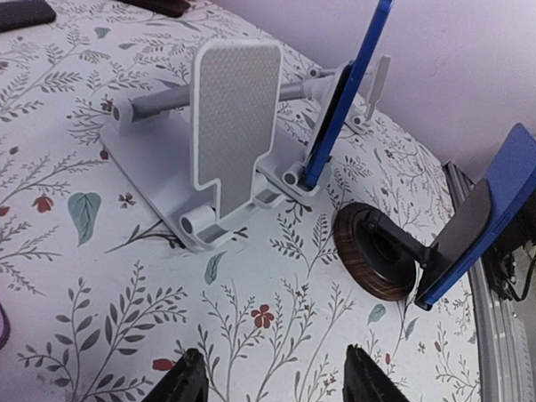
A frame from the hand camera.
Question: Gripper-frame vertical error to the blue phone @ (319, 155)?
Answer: 3.5 centimetres up.

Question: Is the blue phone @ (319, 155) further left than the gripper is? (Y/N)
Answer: N.

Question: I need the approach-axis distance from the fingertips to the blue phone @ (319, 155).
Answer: 13.1 centimetres.

